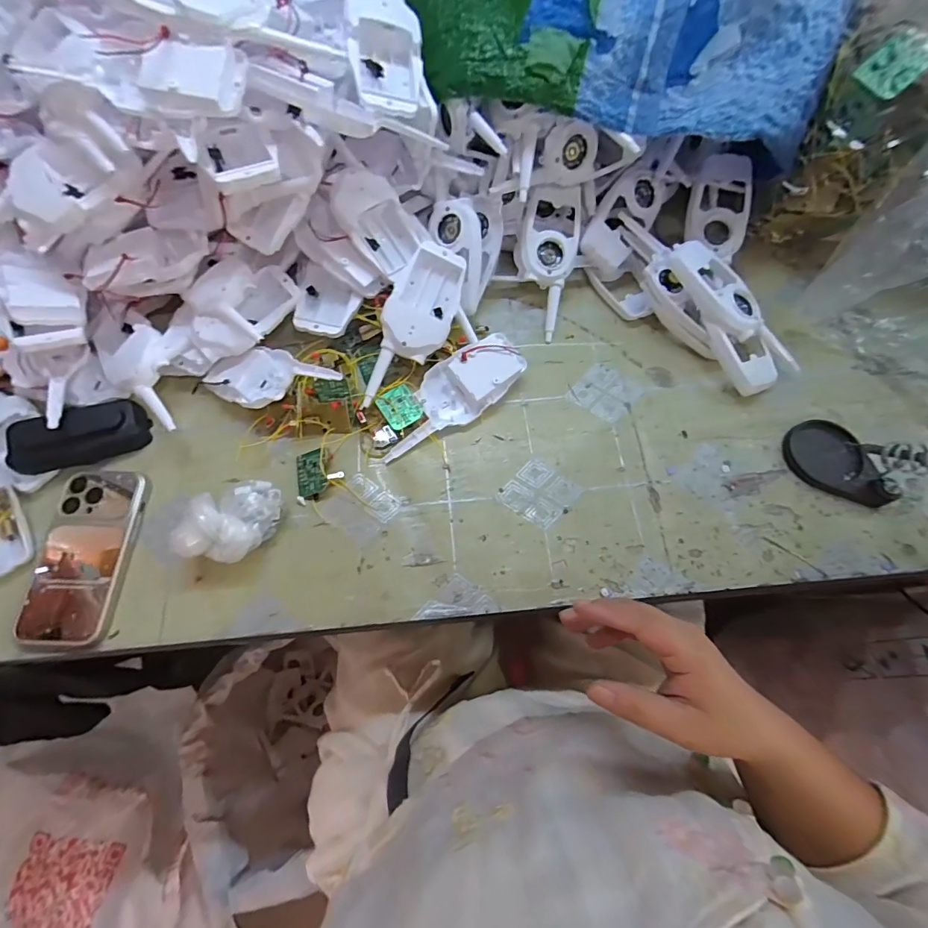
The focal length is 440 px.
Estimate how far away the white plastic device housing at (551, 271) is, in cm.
45.9
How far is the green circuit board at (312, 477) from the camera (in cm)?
40.8
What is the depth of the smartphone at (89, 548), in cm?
38.1
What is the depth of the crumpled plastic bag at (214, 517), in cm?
37.0
